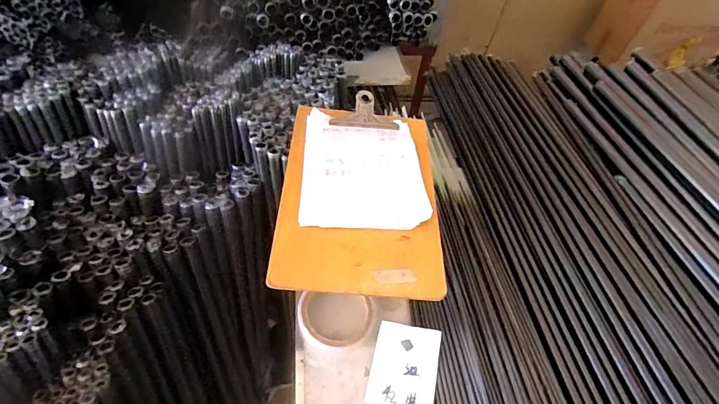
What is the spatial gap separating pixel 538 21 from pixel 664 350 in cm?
182.4

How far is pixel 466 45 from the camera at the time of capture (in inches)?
79.20

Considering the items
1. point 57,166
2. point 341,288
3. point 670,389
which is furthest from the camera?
point 57,166

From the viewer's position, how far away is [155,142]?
0.659 metres

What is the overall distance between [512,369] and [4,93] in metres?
0.881

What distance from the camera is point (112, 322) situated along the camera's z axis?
0.529 meters

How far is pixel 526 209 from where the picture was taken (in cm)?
60.7

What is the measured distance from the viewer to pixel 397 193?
18.88 inches

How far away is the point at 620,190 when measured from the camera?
0.641 meters

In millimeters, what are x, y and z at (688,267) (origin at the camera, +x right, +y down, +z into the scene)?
(480, 95, 554)

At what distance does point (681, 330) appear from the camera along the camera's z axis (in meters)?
0.492

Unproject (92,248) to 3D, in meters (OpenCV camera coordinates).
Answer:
(-0.418, 0.074, 0.594)

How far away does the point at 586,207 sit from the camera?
607mm

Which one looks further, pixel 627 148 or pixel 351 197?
pixel 627 148

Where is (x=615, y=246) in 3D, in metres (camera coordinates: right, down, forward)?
(0.378, 0.066, 0.561)

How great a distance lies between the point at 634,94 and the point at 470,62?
1.050 feet

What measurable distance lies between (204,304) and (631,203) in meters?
0.753

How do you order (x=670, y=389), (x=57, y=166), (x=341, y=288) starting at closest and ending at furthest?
(x=341, y=288)
(x=670, y=389)
(x=57, y=166)

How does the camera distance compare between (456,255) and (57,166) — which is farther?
(57,166)

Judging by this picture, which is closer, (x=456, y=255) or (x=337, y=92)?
(x=456, y=255)

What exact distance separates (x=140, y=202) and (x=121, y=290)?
150 millimetres

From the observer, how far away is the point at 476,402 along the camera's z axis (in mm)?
428

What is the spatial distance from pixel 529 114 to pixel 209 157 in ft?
2.047
